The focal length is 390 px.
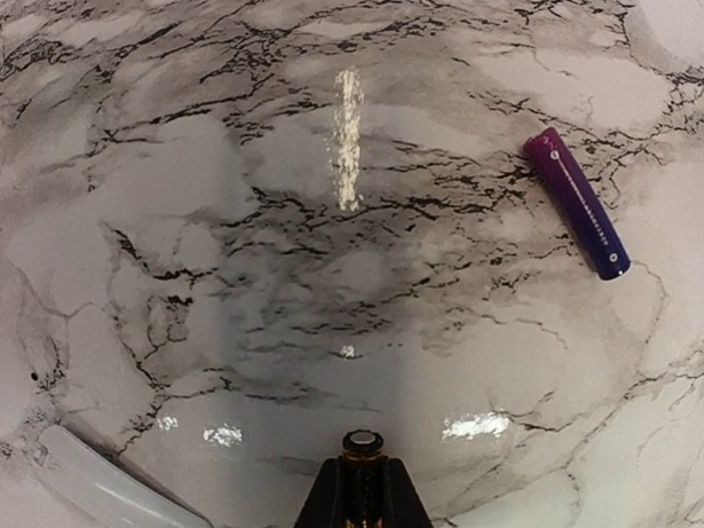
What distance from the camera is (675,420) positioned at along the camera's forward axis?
0.10 meters

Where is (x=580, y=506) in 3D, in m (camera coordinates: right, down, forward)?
(0.079, 0.083, 0.099)

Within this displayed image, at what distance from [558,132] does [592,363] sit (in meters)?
0.07

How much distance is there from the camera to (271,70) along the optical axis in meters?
0.09

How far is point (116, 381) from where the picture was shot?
0.09 meters

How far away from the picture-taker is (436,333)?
9.3 cm

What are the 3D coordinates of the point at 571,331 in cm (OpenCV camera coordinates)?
(6.1, 1.9, 9.5)

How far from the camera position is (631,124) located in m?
0.09

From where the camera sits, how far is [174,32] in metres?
0.09

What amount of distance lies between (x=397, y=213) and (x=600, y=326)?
6.8 centimetres

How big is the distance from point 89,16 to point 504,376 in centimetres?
16.4

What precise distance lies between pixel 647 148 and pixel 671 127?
17mm

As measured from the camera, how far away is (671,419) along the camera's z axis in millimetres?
99

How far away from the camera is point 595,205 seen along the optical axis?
8.5cm

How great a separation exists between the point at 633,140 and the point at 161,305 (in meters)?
0.14

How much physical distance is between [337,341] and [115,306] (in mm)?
61

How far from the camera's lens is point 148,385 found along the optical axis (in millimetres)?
91

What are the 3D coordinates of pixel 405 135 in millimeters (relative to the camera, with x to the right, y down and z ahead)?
(13, -31, 91)
